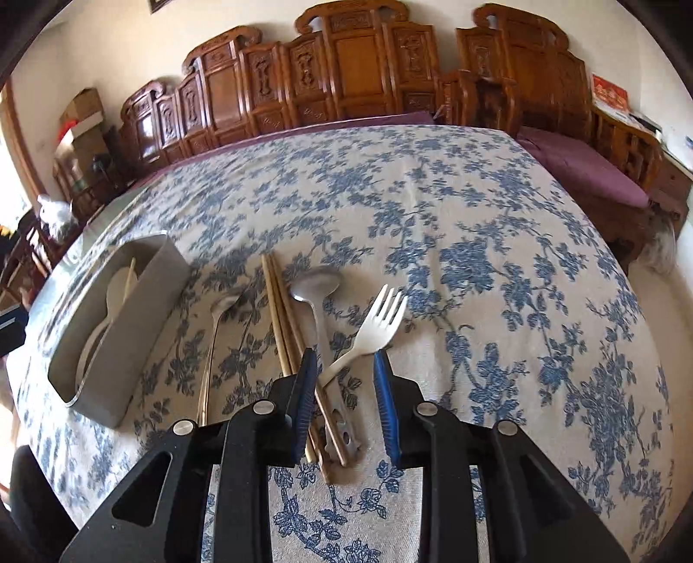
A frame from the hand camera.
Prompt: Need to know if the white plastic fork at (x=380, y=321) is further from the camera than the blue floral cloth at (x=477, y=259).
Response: no

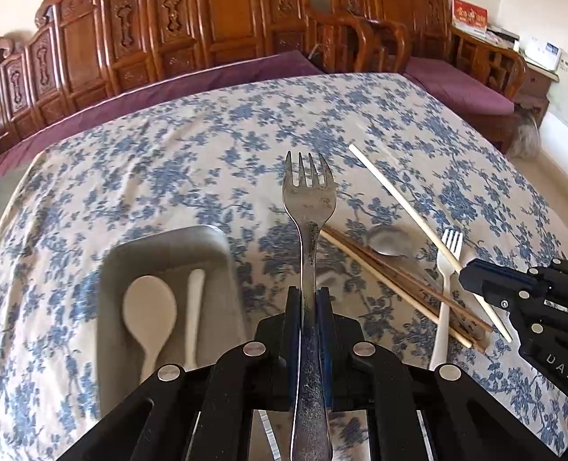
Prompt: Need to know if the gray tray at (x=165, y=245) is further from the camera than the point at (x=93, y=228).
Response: no

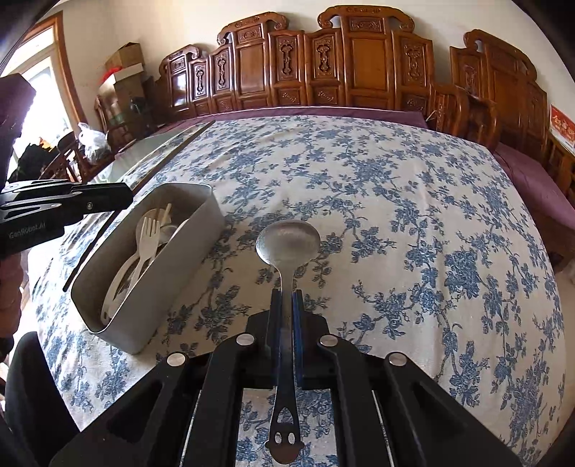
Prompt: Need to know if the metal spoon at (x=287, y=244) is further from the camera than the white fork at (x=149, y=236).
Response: no

